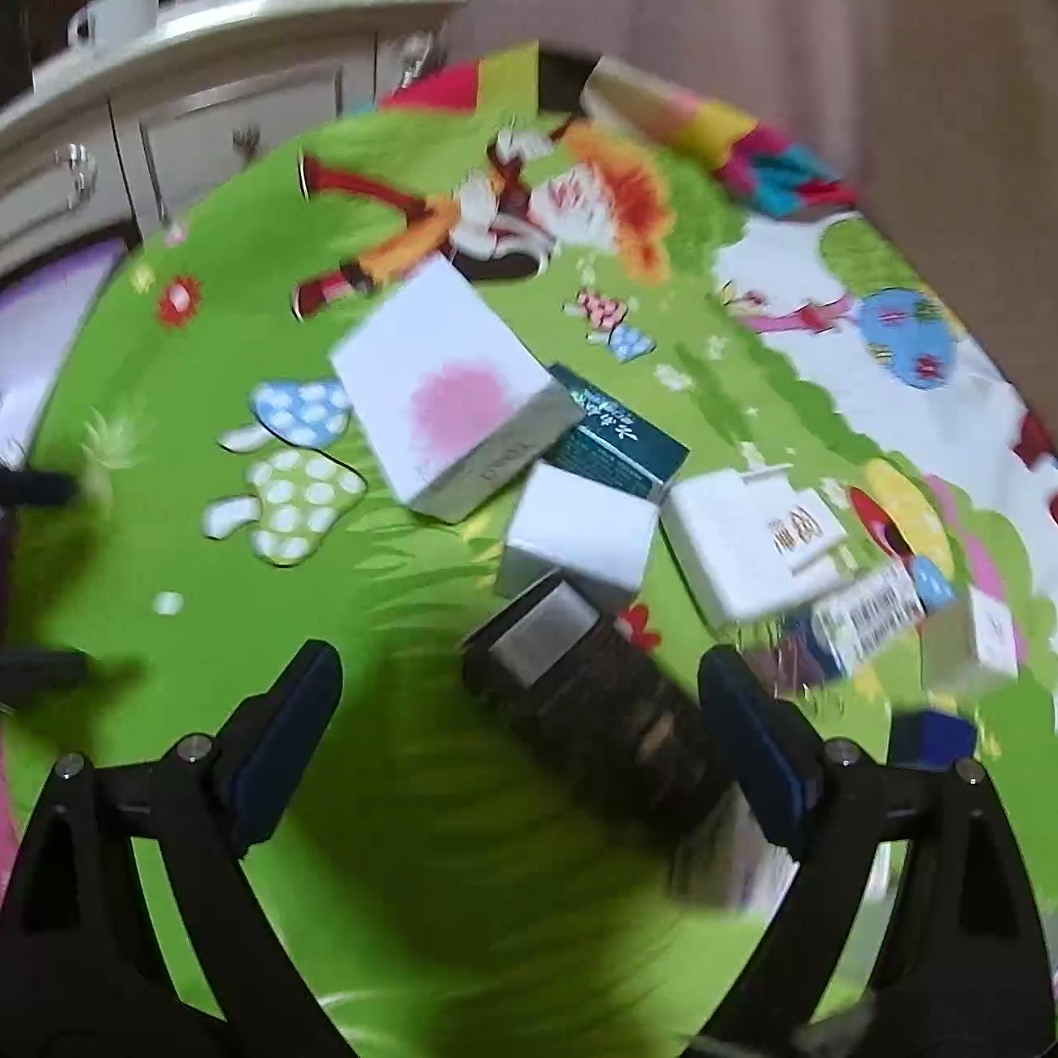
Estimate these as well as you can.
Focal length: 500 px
Question: In this image, is the white box seen at (452, 402) narrower than 1 in? Write 1 for yes and 0 for no.
Answer: 0

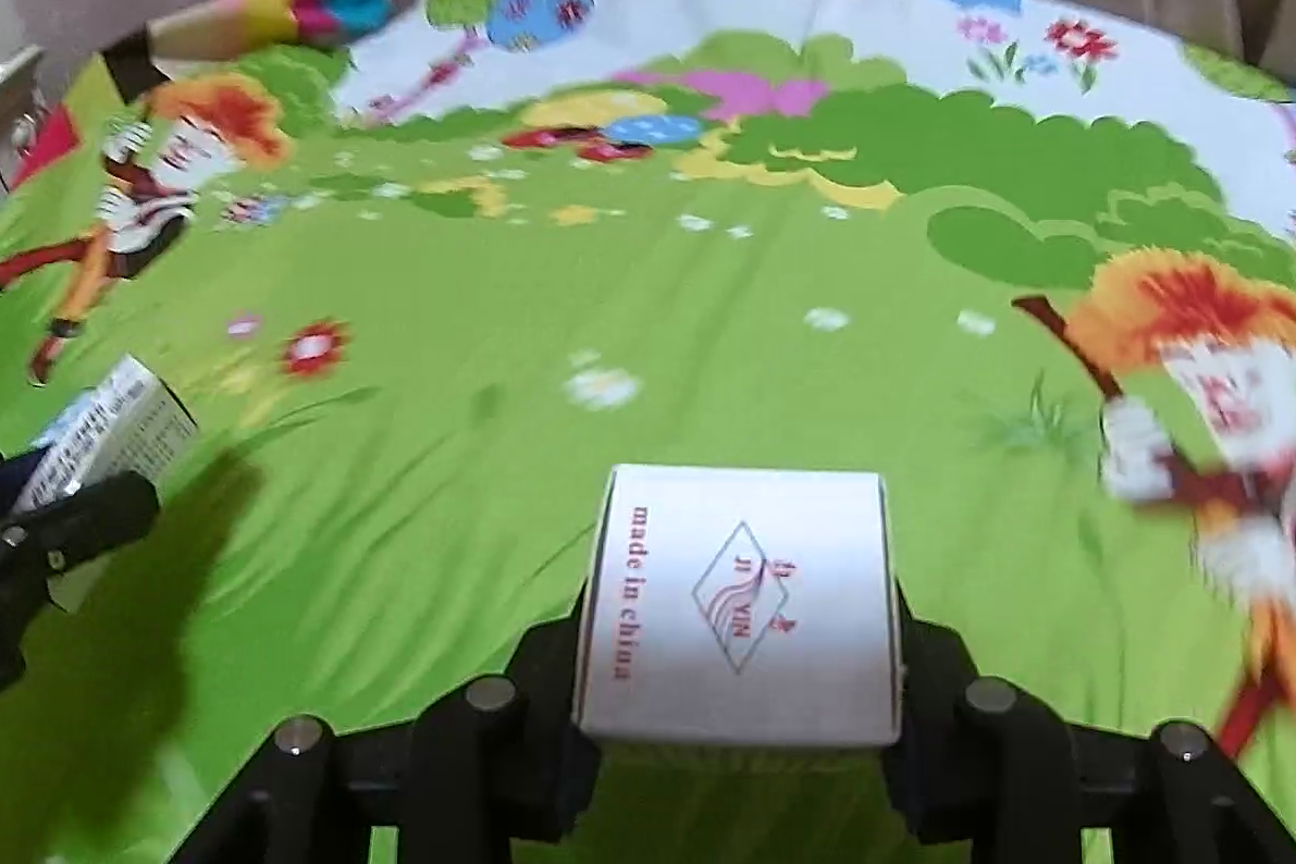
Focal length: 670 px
Question: In this image, is the narrow white barcode-printed carton seen at (742, 596) narrower than 0.67 in? Write 1 for yes and 0 for no.
Answer: 0

